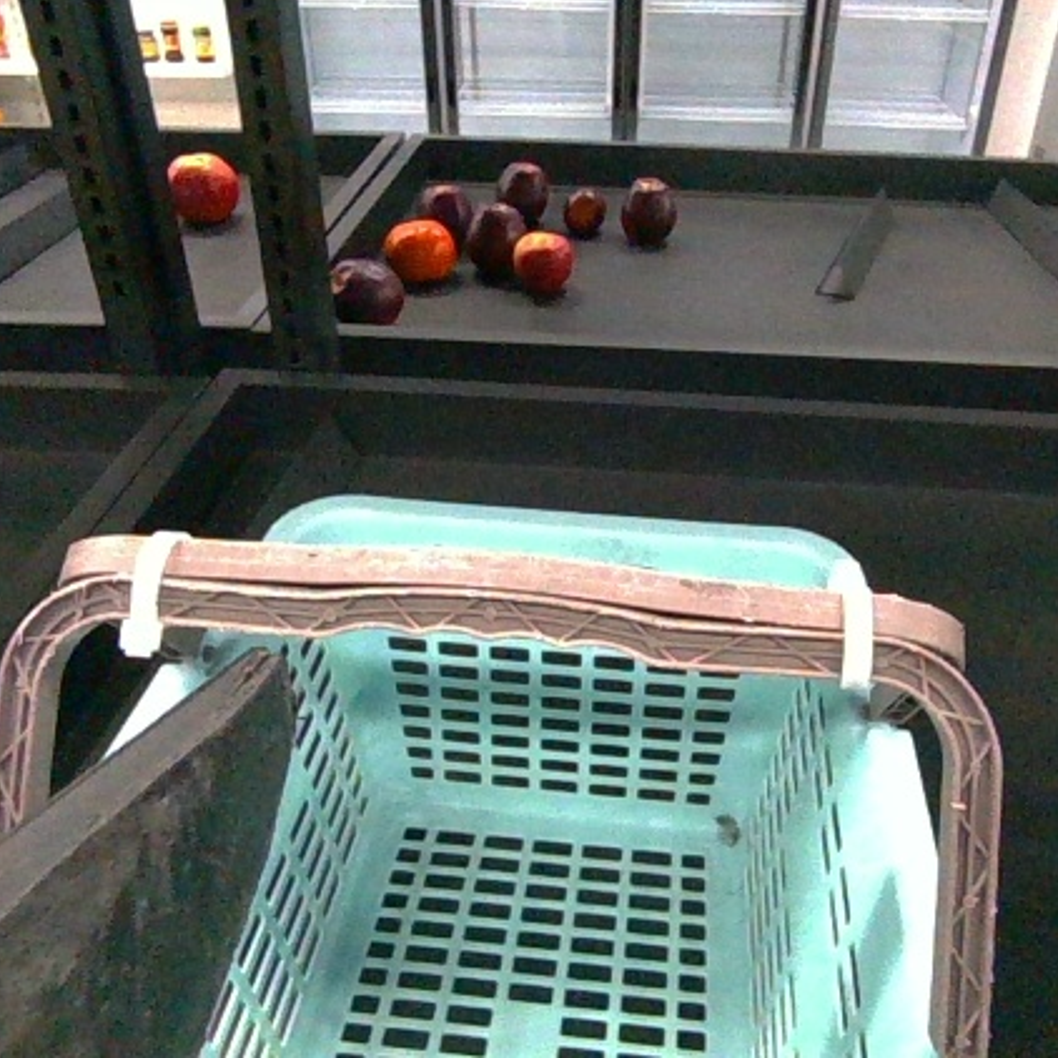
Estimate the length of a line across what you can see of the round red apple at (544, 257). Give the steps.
True size ≈ 7.7 cm
Edge pixels: (544, 231), (544, 294)
Apparent size = 294 − 231 = 63 px
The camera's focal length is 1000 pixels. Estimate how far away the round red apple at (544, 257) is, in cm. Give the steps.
Distance = focal length × true size / apparent size = 1000 × 7.7 / 63 = 122.2 cm
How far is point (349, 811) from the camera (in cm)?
55.9
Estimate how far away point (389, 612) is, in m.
0.299
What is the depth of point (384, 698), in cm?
56.1
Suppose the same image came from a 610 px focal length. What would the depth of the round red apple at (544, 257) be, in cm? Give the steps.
Distance = focal length × true size / apparent size = 610 × 7.7 / 63 = 74.6 cm
